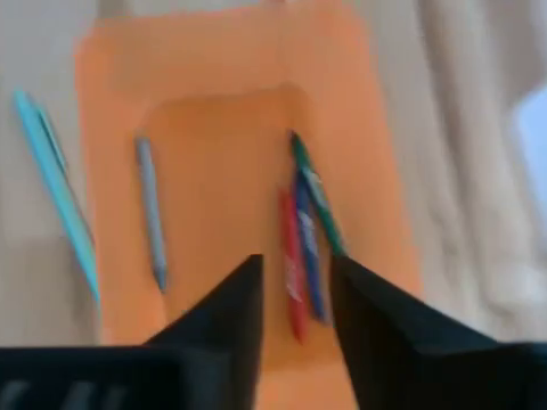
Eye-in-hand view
Prompt: What is the distance between the camera and the teal pen @ (57, 187)?
A: 44.1 cm B: 20.3 cm C: 9.3 cm
Response: B

Prompt: Estimate the true distance between the orange bin @ (226, 136) and the teal pen @ (57, 187).
A: 6.1 cm B: 9.9 cm
Response: B

Prompt: What is the distance between the camera and point (356, 83)?
A: 23.1 cm B: 44.0 cm
Response: A

Prompt: What is the Euclidean distance between point (381, 99) and point (525, 227)?
A: 7.3 cm B: 11.9 cm
Response: B

Prompt: Any idea how far point (230, 208) is from point (525, 276)?
A: 85.3 cm B: 18.3 cm C: 39.5 cm
Response: B

